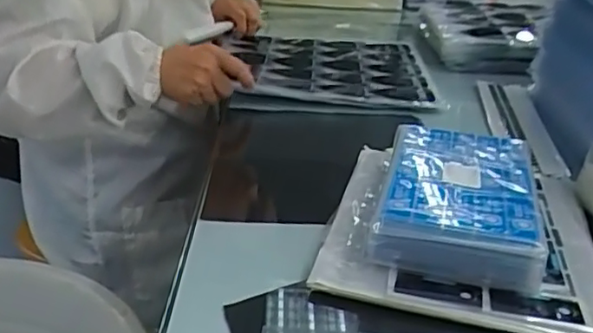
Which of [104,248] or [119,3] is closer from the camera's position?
[119,3]

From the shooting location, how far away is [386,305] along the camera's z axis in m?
0.42

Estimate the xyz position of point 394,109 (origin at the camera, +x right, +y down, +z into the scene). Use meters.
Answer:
(0.123, -0.071, 0.767)

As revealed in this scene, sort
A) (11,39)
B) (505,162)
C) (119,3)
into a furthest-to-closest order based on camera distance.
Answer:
(119,3) → (11,39) → (505,162)

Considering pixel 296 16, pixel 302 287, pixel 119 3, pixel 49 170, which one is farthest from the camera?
pixel 296 16

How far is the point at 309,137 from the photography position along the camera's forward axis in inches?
30.84

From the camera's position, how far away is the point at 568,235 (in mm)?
510

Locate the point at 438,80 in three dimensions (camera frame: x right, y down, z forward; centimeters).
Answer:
(21.5, -13.1, 93.3)

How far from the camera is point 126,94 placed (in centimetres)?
73.8

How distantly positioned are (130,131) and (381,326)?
60.0 cm

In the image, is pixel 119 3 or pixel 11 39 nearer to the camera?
pixel 11 39

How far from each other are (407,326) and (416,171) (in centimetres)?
14.5

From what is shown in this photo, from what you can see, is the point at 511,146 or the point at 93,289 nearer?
the point at 511,146

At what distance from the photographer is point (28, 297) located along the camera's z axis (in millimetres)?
775

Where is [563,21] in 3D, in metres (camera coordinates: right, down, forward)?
(0.323, -0.176, 0.743)

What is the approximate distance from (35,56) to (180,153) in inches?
11.10

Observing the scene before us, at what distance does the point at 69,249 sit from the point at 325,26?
664mm

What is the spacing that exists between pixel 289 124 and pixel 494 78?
336 mm

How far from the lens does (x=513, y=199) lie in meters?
0.46

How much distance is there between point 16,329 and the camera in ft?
2.59

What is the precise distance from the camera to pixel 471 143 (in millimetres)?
561

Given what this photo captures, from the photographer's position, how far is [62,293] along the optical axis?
757mm
